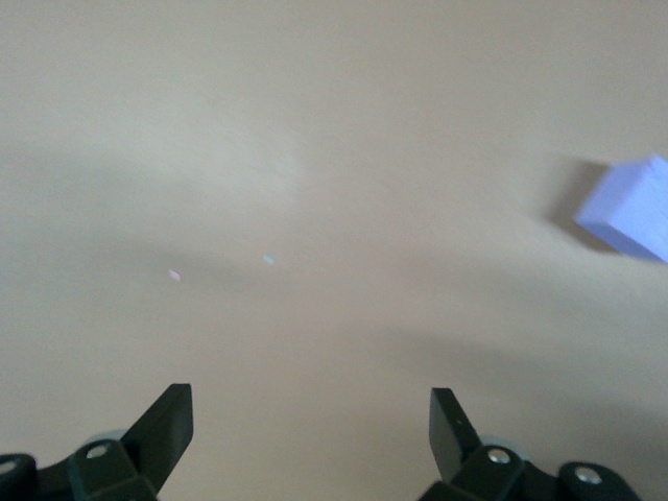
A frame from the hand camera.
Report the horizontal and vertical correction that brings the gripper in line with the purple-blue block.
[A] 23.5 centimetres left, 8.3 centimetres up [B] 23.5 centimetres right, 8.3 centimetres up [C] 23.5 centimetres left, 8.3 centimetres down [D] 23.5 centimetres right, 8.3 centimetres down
B
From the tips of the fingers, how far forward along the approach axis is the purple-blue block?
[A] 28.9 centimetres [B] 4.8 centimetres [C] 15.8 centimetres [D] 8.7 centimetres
C
